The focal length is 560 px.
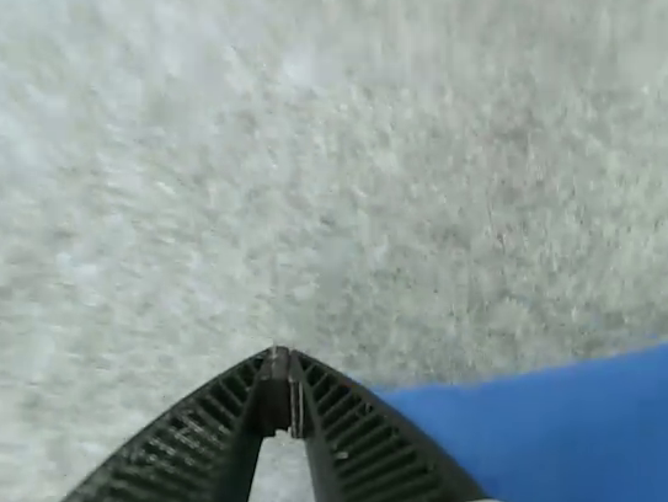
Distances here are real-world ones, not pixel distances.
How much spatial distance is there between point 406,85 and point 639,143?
0.230ft

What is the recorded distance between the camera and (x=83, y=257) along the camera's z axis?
5.73 inches

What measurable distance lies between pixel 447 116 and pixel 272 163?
5.1 cm

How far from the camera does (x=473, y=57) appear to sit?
16.2 cm

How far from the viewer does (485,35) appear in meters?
0.16

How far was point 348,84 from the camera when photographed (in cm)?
15.8

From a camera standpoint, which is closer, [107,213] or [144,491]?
[144,491]

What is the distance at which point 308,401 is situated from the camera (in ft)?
0.34

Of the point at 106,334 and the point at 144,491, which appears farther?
the point at 106,334

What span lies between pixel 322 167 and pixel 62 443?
0.10 m

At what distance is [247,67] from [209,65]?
1.0 cm

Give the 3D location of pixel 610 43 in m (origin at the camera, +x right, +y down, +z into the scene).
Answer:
(0.081, -0.060, 0.168)

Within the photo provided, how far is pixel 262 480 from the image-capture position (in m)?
0.15

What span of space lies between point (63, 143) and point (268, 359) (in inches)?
3.32

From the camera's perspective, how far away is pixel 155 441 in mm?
90

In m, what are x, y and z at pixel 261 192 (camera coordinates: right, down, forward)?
(-0.020, -0.016, 0.153)

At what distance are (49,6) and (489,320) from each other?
147 mm

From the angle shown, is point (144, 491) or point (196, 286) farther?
point (196, 286)

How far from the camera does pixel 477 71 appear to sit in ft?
0.53

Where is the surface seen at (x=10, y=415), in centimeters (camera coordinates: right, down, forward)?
(-8.2, 4.2, 13.9)

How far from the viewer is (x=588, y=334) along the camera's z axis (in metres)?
0.16
